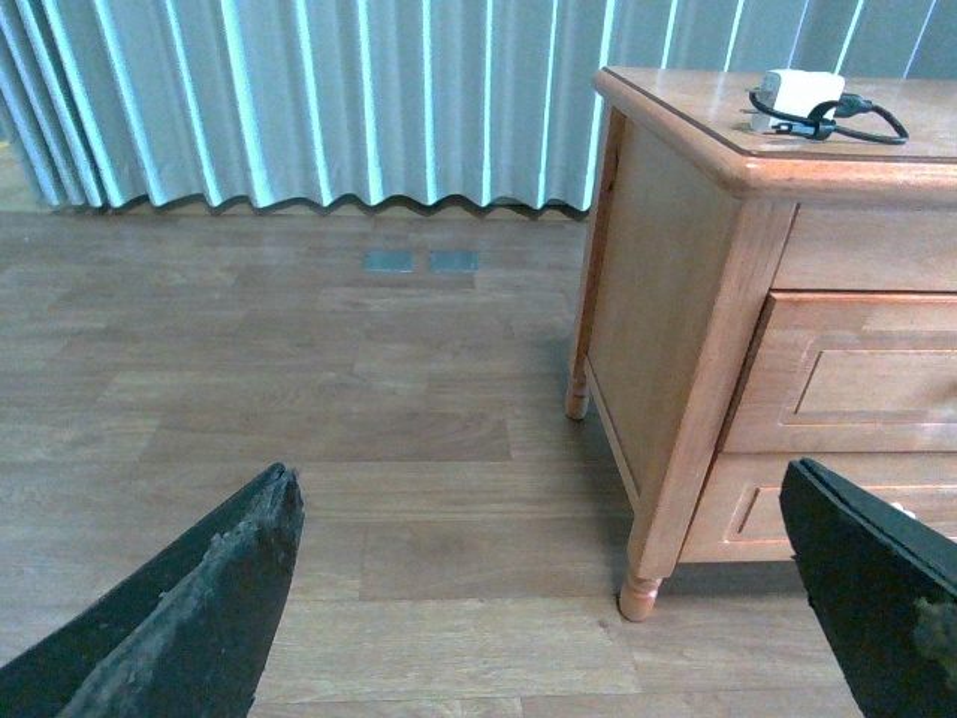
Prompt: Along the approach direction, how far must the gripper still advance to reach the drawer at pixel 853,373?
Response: 30 cm

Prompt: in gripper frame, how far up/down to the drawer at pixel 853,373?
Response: down: 16 cm

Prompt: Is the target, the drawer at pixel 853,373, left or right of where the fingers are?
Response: right

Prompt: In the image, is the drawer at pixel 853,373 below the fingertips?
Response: no

